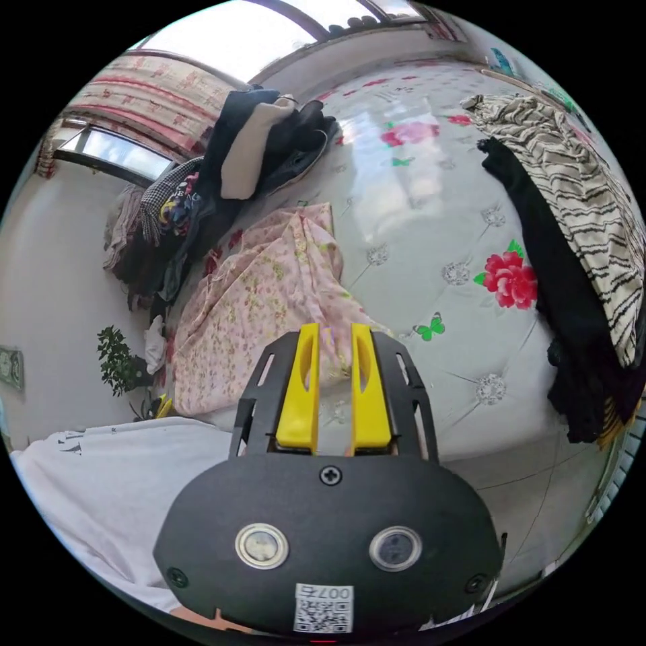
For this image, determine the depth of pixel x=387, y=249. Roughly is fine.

31 cm.

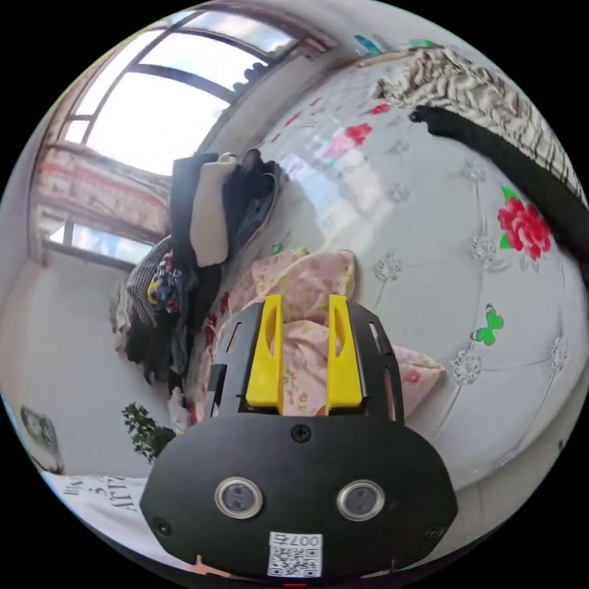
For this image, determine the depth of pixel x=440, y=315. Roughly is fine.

16 cm.

